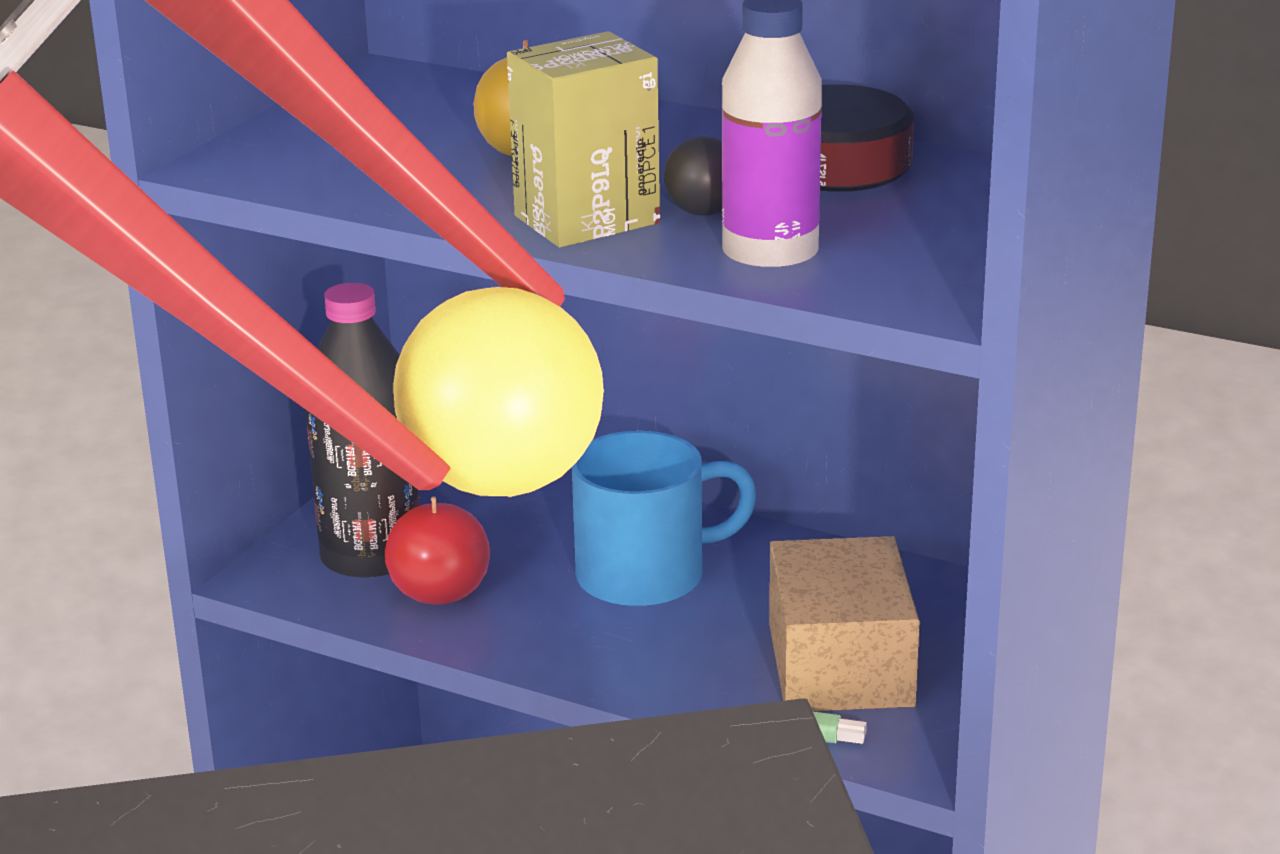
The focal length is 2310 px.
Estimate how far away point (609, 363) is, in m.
1.52
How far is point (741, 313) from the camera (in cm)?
116.7
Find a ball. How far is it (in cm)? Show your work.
Pixel: (500, 390)
Edge pixels: (439, 305), (563, 473)
Size in pixels = √((563 − 439)² + (473 − 305)²) = 209 px
Physical size ≈ 4.2 cm
Distance from the camera = focal length × physical size ÷ size in pixels = 2310 × 4.2 ÷ 209 = 46.4 cm
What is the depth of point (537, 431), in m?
0.46
